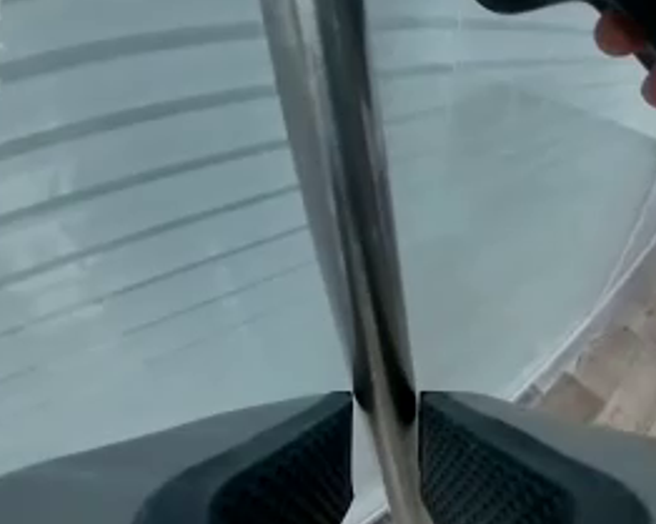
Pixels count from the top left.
camera-to-point (421, 196) distance (cm): 22
proximity winner point (444, 412) vs point (619, 81): point (444, 412)
camera range to point (537, 432) (cm): 8
point (78, 31) vs point (224, 282) nearer: point (78, 31)
